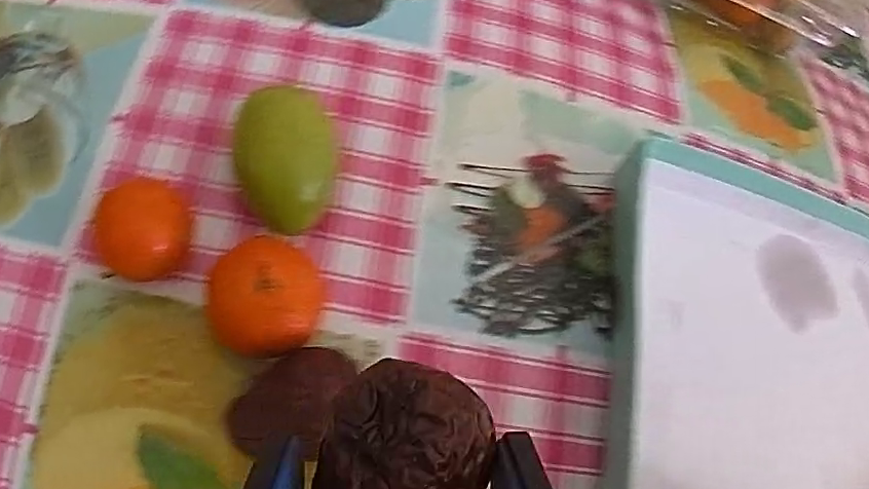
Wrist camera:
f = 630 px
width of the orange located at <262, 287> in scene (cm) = 3.6
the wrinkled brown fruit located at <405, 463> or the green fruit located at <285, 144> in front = wrinkled brown fruit
